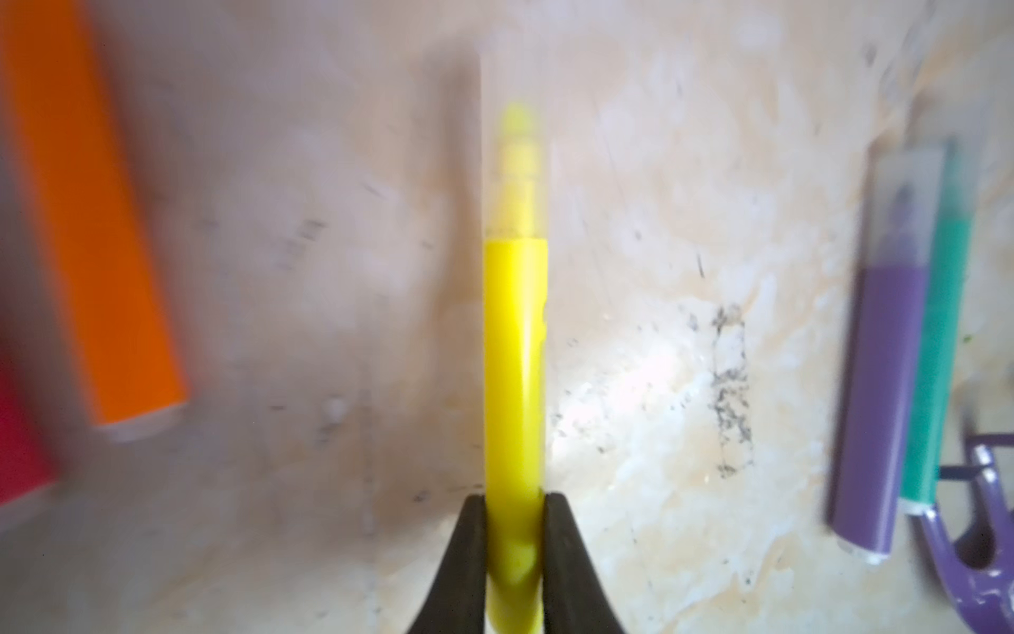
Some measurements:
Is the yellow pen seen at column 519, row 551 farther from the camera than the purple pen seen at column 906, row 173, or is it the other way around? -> the purple pen
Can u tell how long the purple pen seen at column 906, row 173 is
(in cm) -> approximately 13.8 cm
